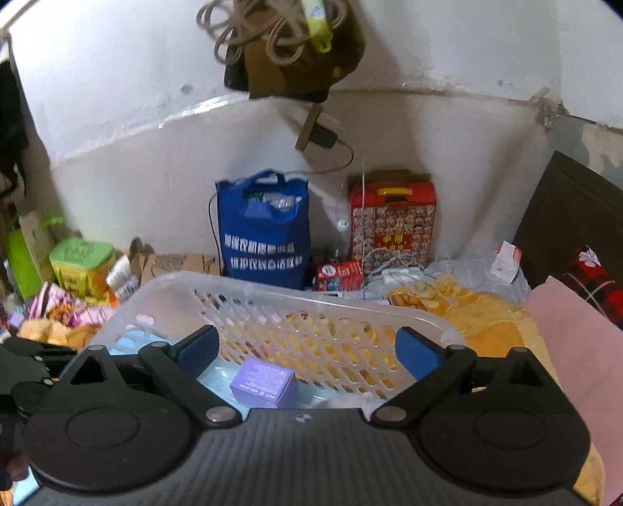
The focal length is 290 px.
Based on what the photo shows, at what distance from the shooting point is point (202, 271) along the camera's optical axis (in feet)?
2.944

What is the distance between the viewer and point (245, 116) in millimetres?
698

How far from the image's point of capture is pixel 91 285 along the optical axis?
31.12 inches

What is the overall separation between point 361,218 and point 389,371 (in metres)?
0.646

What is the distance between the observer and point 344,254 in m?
0.929

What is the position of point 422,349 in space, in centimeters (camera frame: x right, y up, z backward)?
(4.4, -3.4, -10.2)

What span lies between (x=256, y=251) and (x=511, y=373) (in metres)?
0.718

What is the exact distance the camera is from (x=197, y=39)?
1.832 feet

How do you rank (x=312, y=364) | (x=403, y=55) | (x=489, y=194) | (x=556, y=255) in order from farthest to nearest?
(x=489, y=194), (x=556, y=255), (x=403, y=55), (x=312, y=364)

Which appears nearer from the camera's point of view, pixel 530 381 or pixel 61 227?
pixel 530 381

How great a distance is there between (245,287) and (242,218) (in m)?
0.510

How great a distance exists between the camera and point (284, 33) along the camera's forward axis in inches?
15.53

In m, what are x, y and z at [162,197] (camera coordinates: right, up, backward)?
(-0.465, 0.205, -0.823)

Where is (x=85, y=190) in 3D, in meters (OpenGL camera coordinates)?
(-0.791, 0.254, -0.779)

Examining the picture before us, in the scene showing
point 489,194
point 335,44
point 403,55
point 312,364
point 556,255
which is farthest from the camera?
point 489,194

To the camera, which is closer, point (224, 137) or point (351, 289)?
point (224, 137)

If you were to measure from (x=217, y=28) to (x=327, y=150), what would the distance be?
0.444 meters

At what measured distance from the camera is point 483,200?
2.758ft

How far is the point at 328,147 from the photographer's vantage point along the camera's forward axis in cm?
71.6

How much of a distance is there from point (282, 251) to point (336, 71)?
46.0 centimetres

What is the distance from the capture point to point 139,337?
0.242 m

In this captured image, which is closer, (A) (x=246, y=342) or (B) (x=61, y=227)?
(A) (x=246, y=342)

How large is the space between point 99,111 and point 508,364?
1.037 meters
